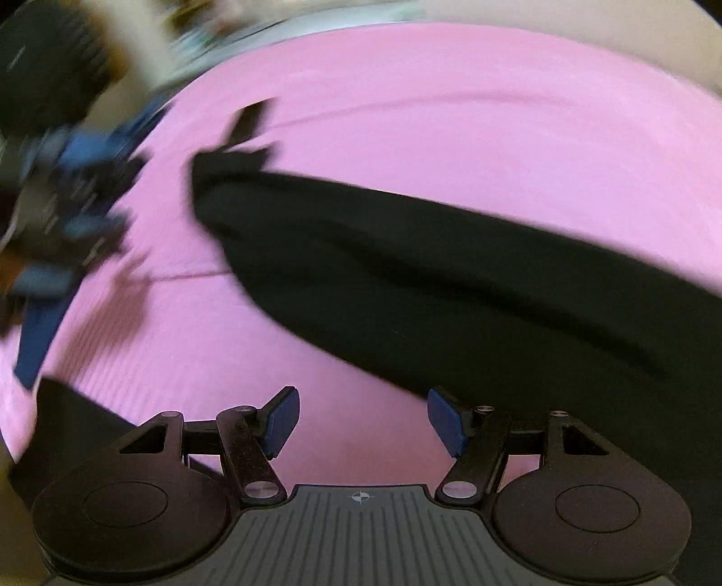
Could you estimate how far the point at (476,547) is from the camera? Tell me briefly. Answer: 4.4 cm or so.
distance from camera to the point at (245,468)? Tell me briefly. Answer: Approximately 6.8 cm.
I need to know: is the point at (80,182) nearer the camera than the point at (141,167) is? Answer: Yes.
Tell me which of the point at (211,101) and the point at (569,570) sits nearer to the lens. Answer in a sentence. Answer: The point at (569,570) is nearer the lens.
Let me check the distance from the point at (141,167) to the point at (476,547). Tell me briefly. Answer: Roughly 83.9 cm.
